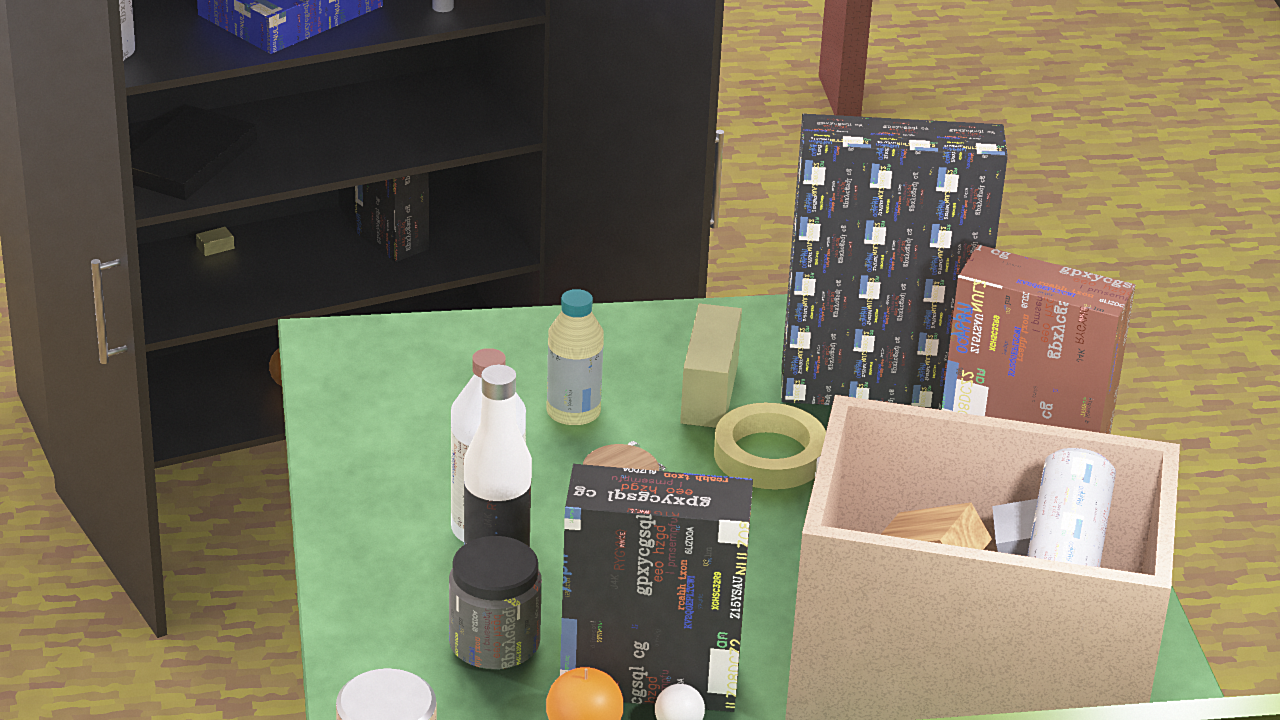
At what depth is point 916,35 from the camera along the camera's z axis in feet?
17.052

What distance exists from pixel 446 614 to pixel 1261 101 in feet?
9.546

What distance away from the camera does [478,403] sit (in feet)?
8.312

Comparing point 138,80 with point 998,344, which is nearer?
point 998,344

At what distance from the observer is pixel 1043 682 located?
7.651 feet

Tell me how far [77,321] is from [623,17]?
822 mm

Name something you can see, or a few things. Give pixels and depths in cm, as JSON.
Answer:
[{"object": "bottle", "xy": [575, 361], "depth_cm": 273.1}]

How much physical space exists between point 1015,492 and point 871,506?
0.427 ft

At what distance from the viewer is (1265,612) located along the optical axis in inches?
151.97

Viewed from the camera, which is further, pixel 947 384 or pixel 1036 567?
pixel 947 384

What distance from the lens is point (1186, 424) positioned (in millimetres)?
4217

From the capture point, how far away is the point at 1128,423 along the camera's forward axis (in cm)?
421.3

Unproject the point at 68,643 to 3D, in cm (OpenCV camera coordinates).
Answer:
(-75.7, 37.6, 371.2)

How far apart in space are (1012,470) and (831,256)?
0.362 metres

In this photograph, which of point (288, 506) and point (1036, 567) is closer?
point (1036, 567)

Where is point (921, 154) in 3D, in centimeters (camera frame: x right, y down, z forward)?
(26.6, -19.4, 264.8)

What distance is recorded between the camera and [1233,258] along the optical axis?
15.108 feet

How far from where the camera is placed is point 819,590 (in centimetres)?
232.3
